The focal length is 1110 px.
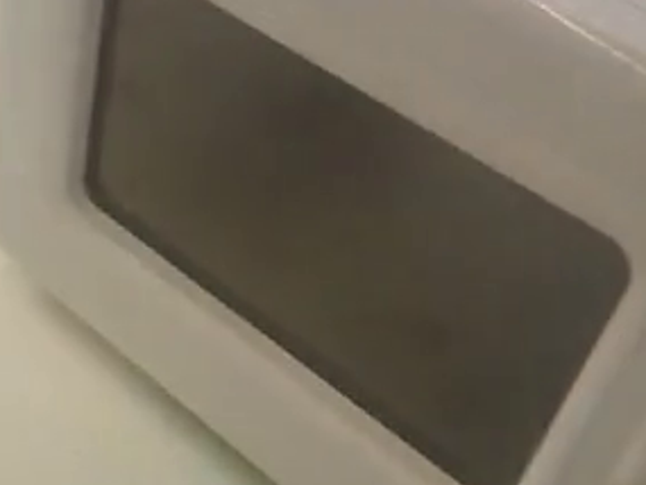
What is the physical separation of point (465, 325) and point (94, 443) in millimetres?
197

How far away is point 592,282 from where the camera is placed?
13.68 inches

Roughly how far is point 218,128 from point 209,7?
0.047 m

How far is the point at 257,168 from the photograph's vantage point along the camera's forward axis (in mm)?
429

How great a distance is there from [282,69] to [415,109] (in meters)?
0.060

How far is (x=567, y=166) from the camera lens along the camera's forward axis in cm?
33.7

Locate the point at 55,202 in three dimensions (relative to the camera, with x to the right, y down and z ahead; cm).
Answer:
(-12.3, -1.9, 50.8)

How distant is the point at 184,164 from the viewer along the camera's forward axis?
1.495 feet

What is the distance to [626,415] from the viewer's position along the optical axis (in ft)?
1.124

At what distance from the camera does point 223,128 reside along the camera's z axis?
0.432 m

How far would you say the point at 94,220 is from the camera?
1.648ft

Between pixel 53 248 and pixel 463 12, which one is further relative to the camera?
pixel 53 248

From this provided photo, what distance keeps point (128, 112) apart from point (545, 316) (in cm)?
19.8

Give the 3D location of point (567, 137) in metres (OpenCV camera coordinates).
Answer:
(0.068, -0.029, 0.333)

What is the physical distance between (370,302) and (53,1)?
0.587 ft

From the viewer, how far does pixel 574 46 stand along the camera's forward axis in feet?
1.062

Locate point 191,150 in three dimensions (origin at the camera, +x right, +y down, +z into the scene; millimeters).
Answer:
(-53, -37, 451)

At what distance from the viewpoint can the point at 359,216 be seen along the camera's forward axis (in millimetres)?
404

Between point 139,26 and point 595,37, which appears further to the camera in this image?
point 139,26

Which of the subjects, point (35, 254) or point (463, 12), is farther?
point (35, 254)
